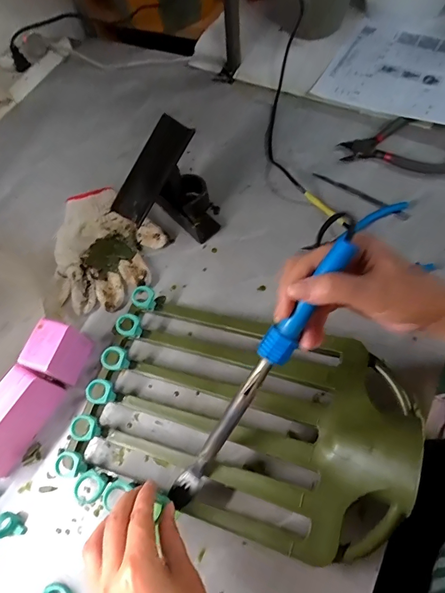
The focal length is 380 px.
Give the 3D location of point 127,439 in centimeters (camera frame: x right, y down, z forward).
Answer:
(-9.9, 15.0, 40.4)

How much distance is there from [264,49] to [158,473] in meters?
0.692

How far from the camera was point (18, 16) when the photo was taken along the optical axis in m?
0.791

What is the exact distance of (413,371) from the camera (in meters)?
0.416

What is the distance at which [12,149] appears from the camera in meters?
0.723

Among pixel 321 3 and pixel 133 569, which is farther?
pixel 321 3

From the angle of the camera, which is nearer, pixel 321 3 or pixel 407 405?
pixel 407 405

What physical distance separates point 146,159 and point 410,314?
1.186 feet

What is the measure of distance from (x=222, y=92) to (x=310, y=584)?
2.340 feet

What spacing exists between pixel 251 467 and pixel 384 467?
128 mm

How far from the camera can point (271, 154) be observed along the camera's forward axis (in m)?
0.605

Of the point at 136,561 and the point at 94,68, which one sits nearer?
the point at 136,561

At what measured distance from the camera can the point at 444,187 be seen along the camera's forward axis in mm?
503

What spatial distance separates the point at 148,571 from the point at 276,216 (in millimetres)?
420

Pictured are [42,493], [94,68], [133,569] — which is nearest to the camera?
[133,569]

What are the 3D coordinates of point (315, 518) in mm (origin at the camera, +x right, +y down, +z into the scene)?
(78, 188, 325)

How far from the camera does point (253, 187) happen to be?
55.7cm

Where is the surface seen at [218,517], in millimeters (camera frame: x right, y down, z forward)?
(-4, 199, 347)

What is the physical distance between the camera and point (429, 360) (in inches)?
15.99

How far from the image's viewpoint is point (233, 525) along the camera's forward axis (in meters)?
0.339

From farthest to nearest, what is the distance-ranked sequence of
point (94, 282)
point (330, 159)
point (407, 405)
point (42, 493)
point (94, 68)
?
1. point (94, 68)
2. point (330, 159)
3. point (94, 282)
4. point (42, 493)
5. point (407, 405)

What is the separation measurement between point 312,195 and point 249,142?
152 millimetres

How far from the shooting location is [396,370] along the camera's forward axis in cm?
42.3
